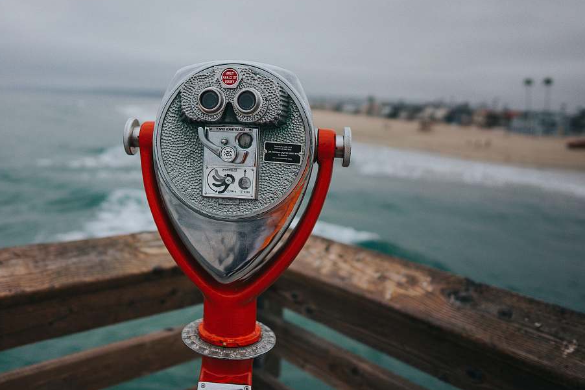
Q1. Find the true width of the textured metal casing.
A1. Something like 289 millimetres.

Q2. length the textured metal casing please
A2. It's 407 millimetres long.

Q3. What's larger, the red metal arm or the metal base flange?
A3. The red metal arm is the larger one.

Q4. Estimate the camera's range to the metal base flange.
A4. It's 1006 millimetres away.

